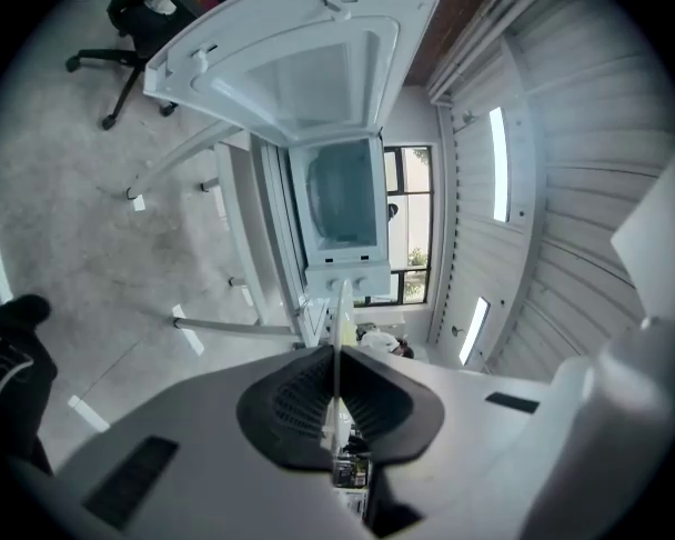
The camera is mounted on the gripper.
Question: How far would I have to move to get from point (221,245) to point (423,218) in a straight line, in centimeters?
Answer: About 313.1 centimeters apart.

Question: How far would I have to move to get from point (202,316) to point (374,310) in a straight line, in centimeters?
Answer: About 324.1 centimeters apart.

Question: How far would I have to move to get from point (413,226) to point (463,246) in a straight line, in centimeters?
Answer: About 95.6 centimeters apart.

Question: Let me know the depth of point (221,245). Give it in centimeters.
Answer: Estimated at 94.0 centimeters.

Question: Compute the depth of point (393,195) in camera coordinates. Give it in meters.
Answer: Approximately 2.766 meters.

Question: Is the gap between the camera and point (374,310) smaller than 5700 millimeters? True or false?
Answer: True.

